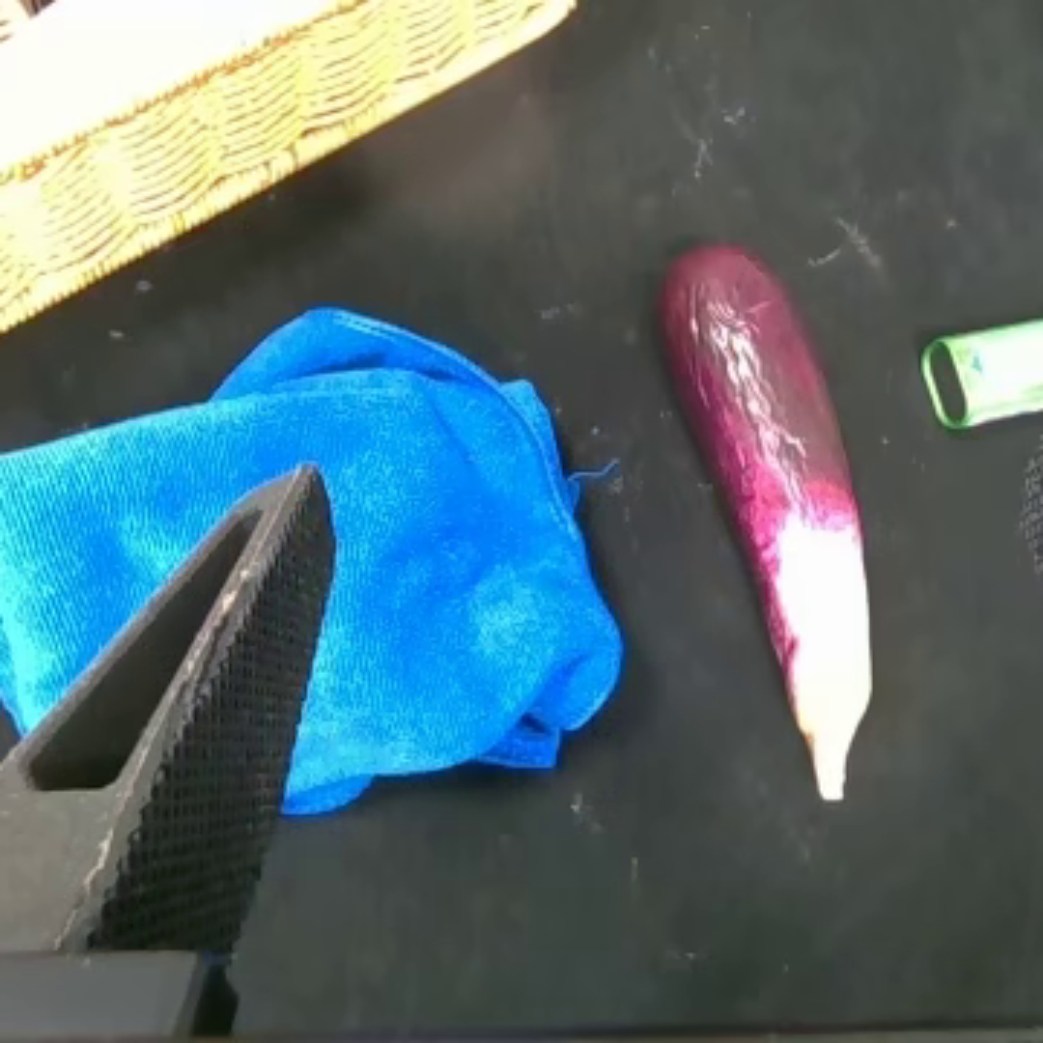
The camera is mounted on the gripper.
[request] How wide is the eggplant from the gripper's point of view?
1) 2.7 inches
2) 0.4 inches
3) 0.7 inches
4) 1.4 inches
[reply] 4
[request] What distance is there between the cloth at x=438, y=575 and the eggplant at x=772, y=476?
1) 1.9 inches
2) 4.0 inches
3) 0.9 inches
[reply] 2
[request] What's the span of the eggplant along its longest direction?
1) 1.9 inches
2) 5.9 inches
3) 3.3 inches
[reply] 2
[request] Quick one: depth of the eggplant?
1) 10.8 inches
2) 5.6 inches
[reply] 1
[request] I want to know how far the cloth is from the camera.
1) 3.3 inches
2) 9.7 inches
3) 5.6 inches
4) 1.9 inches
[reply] 2
